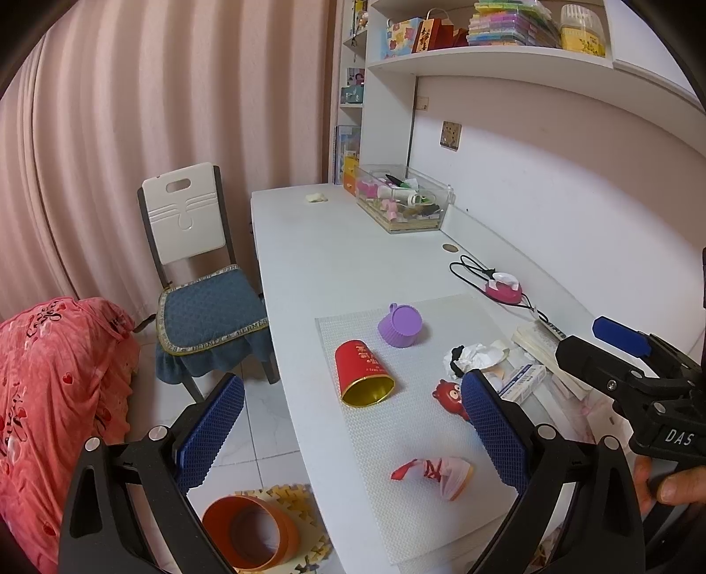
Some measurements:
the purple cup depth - 0.417 m
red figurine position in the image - (449, 398)
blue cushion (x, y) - (208, 309)
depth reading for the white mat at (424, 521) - 0.236 m
